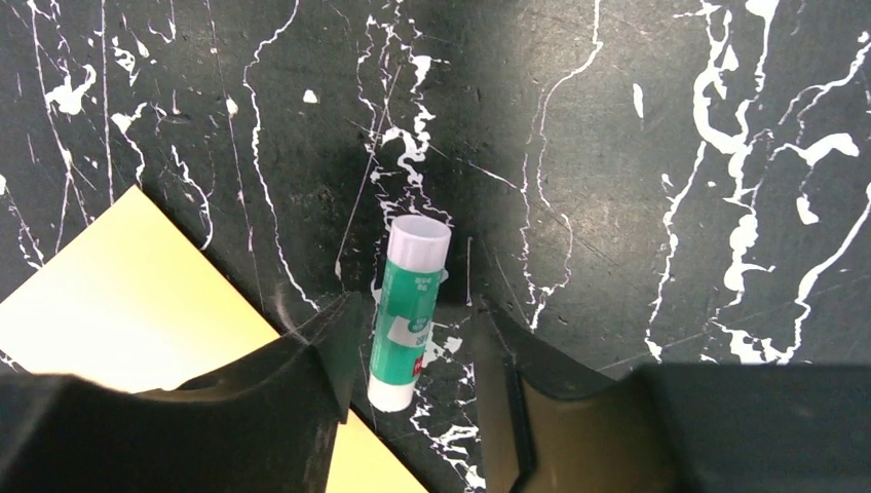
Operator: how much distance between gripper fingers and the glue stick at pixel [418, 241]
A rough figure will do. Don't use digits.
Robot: twenty-three millimetres
